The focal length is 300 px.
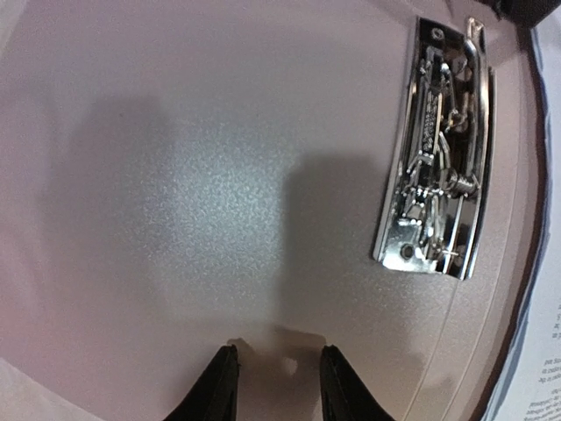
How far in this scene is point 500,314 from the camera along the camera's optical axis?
9.4 centimetres

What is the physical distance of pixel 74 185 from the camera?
0.10m

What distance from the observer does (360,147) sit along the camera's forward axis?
0.318 ft

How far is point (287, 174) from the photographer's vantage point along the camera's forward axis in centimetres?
9.7

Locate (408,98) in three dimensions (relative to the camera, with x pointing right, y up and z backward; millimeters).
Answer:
(47, 39, -97)

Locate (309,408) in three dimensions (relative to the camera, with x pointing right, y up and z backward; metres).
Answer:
(0.012, -0.077, -0.095)

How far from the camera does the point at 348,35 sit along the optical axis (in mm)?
98

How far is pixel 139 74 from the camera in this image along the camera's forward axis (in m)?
0.10

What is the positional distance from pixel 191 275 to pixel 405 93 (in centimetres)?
10.0

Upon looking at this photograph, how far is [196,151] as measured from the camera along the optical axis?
0.10m

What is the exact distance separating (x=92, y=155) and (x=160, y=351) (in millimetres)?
79

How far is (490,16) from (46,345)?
0.26 meters

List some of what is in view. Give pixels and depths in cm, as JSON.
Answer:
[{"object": "clip", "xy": [435, 167], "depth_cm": 9.4}]

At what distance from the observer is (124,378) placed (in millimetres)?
97

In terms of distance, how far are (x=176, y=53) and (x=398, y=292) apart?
120 mm
